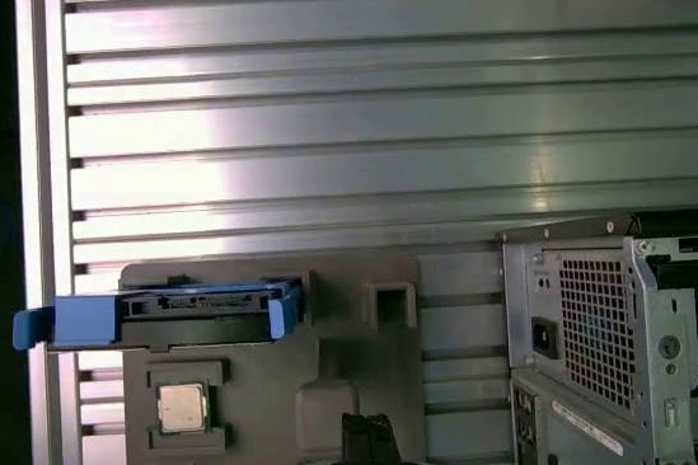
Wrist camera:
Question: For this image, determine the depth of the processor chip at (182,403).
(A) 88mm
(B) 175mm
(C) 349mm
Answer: (C) 349mm

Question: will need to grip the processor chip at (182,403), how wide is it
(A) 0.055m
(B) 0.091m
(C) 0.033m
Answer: (C) 0.033m

